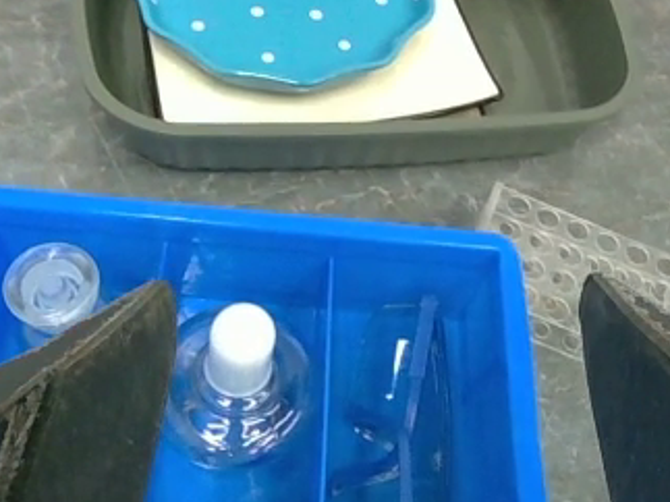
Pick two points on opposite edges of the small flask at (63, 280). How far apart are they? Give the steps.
Real size ≈ 3.9 cm
Endpoints: (8, 308), (95, 265)
Apparent size = √((95 - 8)² + (308 - 265)²) = 97 px
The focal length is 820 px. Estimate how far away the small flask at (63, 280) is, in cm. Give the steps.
Distance = focal length · real size / apparent size = 820 · 3.9 / 97 = 33.0 cm
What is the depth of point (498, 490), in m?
0.364
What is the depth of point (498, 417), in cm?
37.5
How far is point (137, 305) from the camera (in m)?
0.130
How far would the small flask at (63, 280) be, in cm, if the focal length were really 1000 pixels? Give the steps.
Distance = focal length · real size / apparent size = 1000 · 3.9 / 97 = 40.2 cm
